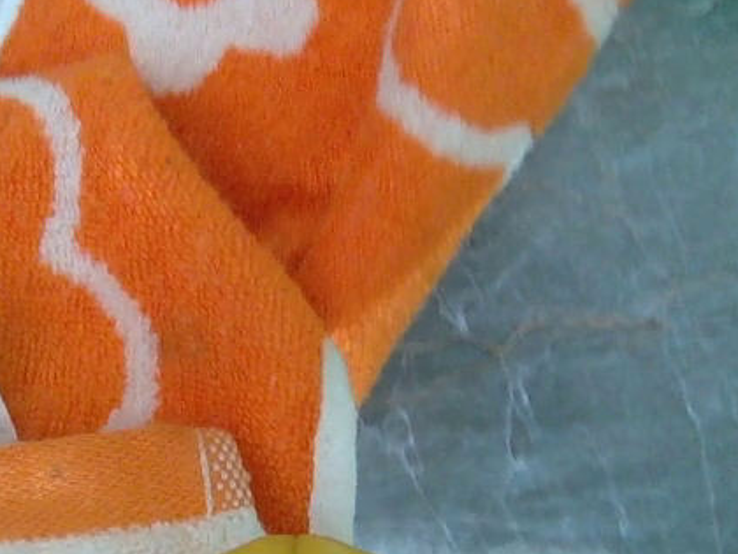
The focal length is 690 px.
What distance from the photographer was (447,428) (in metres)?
0.143

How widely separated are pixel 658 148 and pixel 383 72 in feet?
0.177

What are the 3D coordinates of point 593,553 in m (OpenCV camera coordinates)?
(0.045, 0.056, 0.141)

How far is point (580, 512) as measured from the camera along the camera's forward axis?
141 millimetres

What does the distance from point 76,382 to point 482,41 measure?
3.71 inches

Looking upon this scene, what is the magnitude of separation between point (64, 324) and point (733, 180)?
127 millimetres

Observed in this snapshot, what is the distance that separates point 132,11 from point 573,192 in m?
0.097

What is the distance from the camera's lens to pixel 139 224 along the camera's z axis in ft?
0.396

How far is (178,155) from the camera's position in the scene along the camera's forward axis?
124 mm

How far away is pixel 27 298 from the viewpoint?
0.123 metres

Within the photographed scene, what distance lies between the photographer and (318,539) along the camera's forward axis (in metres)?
0.087

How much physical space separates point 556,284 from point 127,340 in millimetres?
83

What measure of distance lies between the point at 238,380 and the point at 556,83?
0.250ft

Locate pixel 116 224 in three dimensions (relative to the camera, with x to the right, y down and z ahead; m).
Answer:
(-0.046, -0.010, 0.121)

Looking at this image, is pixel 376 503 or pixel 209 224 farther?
pixel 376 503

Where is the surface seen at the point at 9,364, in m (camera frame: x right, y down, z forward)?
(-0.069, 0.017, 0.124)

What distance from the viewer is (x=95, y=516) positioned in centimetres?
10.4

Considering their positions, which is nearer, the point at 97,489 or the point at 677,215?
the point at 97,489

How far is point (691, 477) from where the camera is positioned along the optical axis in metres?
0.138

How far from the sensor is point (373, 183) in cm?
12.5
